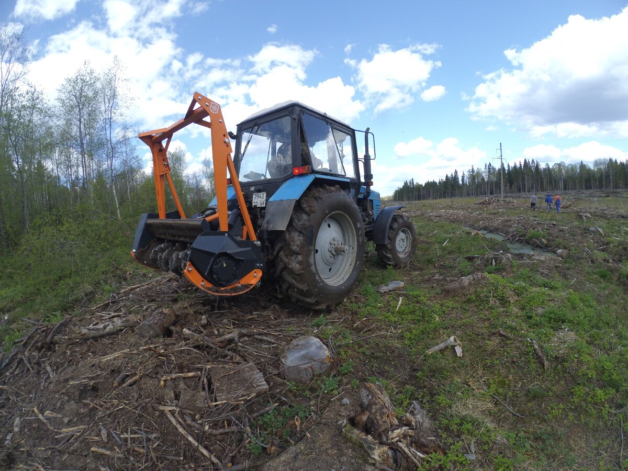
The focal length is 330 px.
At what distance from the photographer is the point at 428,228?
11703 millimetres

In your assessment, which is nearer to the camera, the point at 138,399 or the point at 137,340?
the point at 138,399

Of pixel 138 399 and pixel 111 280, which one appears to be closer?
pixel 138 399

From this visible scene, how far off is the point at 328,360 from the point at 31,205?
54.9 ft

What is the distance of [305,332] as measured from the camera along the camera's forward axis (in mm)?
3502

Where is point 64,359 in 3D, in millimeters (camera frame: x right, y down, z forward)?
(-2378, 1185, 3129)

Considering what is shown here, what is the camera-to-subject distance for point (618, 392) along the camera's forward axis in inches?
113

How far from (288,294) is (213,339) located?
99 cm

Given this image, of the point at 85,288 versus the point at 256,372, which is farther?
the point at 85,288

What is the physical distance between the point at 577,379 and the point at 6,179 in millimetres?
17396

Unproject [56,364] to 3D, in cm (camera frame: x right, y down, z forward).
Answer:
(-244, 122, 311)

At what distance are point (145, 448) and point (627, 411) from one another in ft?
11.9

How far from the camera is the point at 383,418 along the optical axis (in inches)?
89.3

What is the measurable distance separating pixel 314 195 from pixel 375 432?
8.52 feet

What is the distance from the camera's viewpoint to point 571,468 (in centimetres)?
216

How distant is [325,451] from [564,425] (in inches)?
75.4

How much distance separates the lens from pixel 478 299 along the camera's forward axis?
4.30 meters

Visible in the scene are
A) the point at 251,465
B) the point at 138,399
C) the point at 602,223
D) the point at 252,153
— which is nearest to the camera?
the point at 251,465

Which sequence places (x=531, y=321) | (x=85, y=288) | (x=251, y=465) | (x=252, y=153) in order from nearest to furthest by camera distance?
(x=251, y=465) → (x=531, y=321) → (x=252, y=153) → (x=85, y=288)

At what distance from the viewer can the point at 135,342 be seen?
3.10 metres

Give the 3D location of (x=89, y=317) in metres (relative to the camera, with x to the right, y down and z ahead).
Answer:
(-2.71, 0.99, 3.96)

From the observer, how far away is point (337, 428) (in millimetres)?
2230

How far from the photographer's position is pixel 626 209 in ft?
59.4
